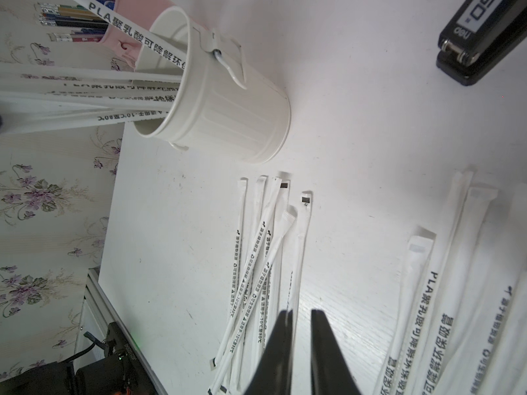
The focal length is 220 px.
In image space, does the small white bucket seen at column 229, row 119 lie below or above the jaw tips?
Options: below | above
above
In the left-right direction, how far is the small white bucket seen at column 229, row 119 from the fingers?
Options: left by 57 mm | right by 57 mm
left by 57 mm
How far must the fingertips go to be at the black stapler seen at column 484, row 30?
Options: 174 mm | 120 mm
174 mm
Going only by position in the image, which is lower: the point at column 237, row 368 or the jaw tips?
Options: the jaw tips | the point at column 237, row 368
the point at column 237, row 368
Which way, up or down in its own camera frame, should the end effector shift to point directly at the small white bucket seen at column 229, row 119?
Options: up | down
up
